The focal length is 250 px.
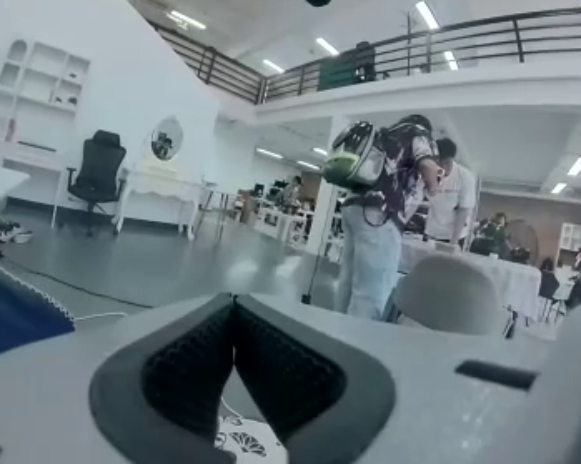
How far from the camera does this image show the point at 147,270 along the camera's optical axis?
1.835 m

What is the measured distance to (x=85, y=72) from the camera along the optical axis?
1776 mm

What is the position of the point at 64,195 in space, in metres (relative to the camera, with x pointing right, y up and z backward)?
(-2.532, 0.298, -2.092)

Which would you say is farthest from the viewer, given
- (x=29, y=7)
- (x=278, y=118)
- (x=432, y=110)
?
(x=278, y=118)

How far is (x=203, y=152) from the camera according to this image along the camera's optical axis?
129.41 inches

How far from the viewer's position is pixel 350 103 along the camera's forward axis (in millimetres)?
3733

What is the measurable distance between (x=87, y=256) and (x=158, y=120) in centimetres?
201.2

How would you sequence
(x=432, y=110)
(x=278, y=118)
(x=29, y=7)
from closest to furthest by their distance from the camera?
1. (x=29, y=7)
2. (x=432, y=110)
3. (x=278, y=118)

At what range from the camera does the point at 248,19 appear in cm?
583.6

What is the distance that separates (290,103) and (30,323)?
5.121 metres

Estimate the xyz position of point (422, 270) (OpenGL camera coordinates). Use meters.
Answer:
(0.491, -0.153, -0.949)

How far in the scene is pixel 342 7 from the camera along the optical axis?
160.20 inches

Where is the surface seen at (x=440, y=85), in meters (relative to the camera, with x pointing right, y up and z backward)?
(2.014, 1.721, -2.758)

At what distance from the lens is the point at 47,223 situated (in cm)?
177.6

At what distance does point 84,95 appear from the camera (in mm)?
1880

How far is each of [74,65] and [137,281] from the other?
2.483 meters

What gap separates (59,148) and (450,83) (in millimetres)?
4761

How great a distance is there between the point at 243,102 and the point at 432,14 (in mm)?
4872

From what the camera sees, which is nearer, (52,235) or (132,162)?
(52,235)

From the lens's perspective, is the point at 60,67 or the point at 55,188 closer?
the point at 60,67

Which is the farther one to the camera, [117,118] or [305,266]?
[305,266]

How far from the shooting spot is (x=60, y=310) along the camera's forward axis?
22.0 cm

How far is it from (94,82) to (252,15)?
6.182 meters
